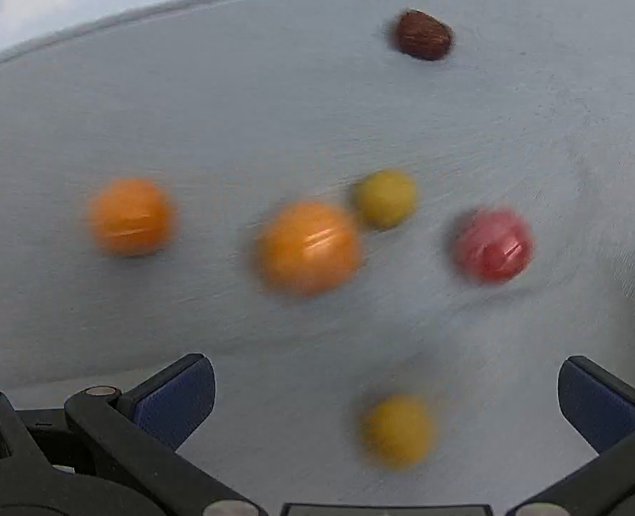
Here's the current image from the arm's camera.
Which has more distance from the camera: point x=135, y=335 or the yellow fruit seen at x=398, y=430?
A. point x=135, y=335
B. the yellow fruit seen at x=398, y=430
A
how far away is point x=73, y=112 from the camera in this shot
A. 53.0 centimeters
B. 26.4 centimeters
B
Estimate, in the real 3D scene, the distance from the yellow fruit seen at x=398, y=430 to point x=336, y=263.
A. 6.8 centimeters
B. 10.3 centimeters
A
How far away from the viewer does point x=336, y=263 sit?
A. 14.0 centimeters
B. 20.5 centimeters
B
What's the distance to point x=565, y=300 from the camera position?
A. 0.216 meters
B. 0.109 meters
A
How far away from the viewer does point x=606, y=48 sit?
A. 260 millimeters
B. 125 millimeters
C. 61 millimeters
A
